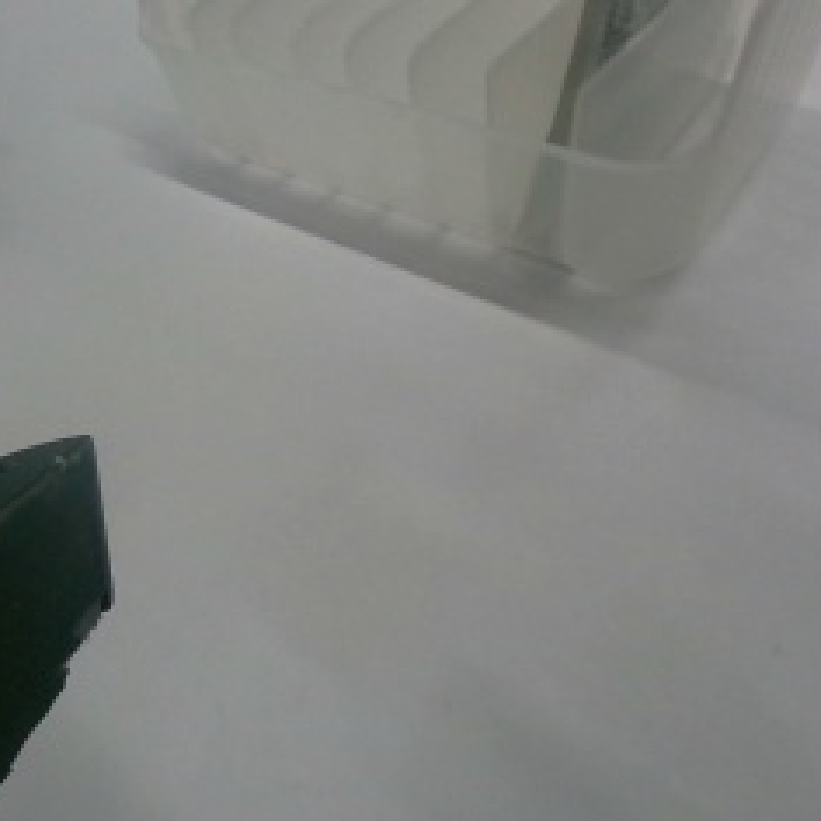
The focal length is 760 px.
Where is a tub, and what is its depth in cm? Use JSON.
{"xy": [648, 193], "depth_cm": 19.8}
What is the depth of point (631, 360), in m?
0.221
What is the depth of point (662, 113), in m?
0.253
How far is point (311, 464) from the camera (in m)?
0.214
